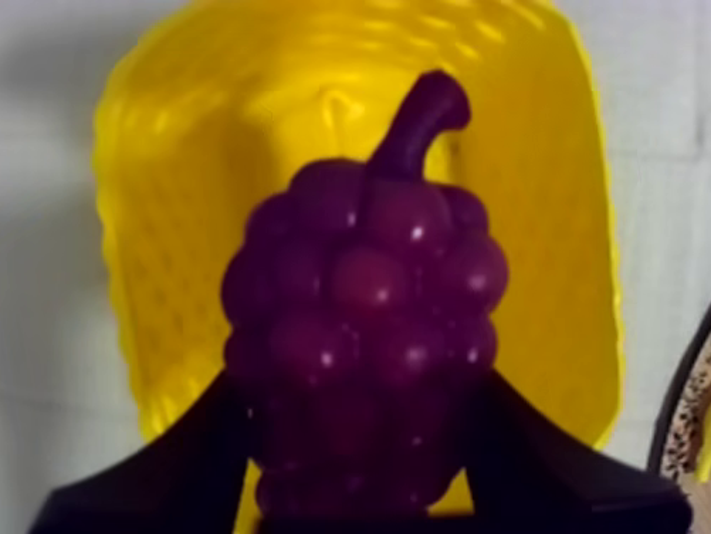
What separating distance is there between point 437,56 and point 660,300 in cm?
20.5

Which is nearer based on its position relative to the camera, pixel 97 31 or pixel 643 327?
pixel 97 31

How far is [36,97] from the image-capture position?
294 millimetres

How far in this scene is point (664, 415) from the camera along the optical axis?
0.321 m

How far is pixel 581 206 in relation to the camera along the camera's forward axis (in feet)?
0.678

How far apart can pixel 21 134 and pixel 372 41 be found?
0.741 feet

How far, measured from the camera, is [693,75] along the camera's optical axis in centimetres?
29.5

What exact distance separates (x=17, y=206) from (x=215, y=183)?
0.469 feet

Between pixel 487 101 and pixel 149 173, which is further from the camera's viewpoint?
pixel 487 101

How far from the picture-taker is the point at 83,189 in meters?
0.301

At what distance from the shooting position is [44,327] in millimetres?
310

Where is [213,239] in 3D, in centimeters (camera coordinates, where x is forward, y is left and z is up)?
(27.7, 7.3, 1.4)

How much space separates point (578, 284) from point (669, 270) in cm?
14.3

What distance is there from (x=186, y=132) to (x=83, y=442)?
217 mm

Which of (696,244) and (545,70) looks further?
(696,244)

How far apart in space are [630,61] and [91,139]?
336 millimetres

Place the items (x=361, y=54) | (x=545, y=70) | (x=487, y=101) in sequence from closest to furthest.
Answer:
(x=545, y=70)
(x=487, y=101)
(x=361, y=54)

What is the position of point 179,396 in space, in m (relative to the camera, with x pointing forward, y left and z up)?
(0.227, 0.077, -0.057)

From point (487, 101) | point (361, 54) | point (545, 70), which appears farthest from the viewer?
point (361, 54)

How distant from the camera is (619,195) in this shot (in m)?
0.305

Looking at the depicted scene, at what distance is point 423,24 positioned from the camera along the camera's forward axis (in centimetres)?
23.6

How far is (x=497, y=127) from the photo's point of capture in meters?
0.253

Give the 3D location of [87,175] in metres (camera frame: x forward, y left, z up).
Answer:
(0.300, 0.161, 0.056)
